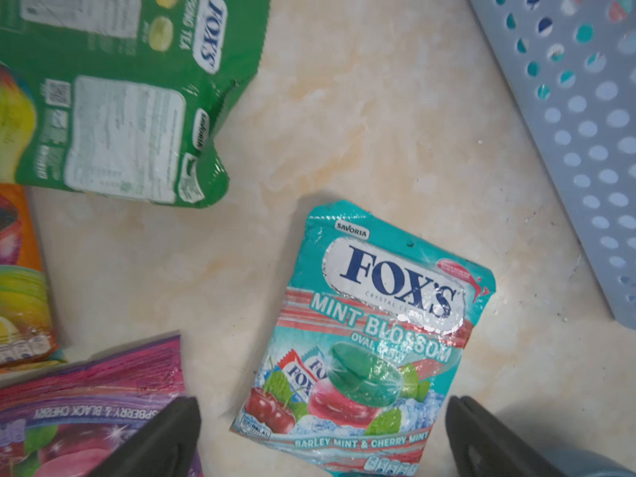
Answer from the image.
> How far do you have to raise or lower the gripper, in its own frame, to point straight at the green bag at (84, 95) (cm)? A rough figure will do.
Up 9 cm
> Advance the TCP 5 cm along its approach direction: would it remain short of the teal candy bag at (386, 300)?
Yes
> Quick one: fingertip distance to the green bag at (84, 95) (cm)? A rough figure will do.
19 cm
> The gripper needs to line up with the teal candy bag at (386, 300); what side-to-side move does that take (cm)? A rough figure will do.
Right 5 cm
